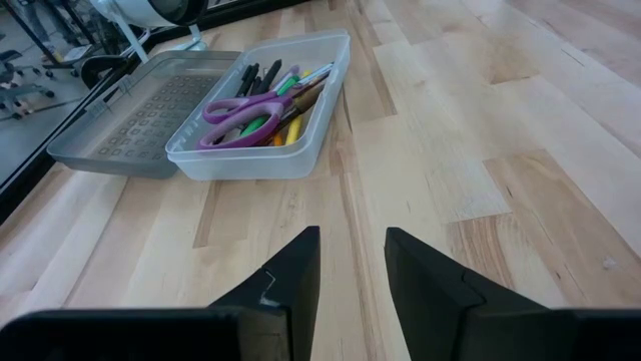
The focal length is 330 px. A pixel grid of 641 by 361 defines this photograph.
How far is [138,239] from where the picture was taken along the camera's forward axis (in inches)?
10.55

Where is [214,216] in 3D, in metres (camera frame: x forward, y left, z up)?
(0.265, 0.089, -0.026)

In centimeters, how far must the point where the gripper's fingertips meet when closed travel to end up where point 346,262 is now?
10.4

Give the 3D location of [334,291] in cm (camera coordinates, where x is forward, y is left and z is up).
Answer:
(19.9, -0.7, -6.6)

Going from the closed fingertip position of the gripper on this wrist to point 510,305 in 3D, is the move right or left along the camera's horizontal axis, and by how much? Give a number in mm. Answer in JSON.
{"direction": "right", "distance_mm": 24}

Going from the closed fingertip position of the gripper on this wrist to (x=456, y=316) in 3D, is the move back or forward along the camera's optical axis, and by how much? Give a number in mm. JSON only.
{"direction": "back", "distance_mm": 49}

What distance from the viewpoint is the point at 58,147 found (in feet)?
1.063

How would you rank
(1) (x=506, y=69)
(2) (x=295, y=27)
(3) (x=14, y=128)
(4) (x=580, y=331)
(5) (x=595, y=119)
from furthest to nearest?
1. (3) (x=14, y=128)
2. (2) (x=295, y=27)
3. (1) (x=506, y=69)
4. (5) (x=595, y=119)
5. (4) (x=580, y=331)

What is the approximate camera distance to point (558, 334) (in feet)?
0.125

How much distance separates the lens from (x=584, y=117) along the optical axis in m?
0.236

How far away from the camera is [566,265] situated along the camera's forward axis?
6.97 inches

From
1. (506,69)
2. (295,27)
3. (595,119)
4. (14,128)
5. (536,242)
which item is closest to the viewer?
(536,242)

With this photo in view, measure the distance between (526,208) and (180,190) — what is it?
0.894 feet

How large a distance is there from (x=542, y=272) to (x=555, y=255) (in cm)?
1.4

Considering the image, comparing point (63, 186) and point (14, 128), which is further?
point (14, 128)

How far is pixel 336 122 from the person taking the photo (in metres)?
0.299

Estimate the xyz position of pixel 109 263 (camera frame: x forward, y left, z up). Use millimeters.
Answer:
(259, 172, -64)

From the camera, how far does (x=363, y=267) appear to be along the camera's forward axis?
204 mm

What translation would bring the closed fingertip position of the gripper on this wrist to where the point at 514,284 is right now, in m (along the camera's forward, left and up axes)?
(0.069, -0.096, -0.037)

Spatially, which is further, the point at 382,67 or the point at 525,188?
the point at 382,67

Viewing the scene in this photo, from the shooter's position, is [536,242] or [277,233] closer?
[536,242]

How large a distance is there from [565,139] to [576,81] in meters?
0.069

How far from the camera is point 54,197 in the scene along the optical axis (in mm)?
334

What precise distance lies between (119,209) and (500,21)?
1.407 feet

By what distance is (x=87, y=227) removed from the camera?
29.3 centimetres

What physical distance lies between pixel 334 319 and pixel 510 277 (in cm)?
10.2

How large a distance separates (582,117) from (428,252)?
9.15 inches
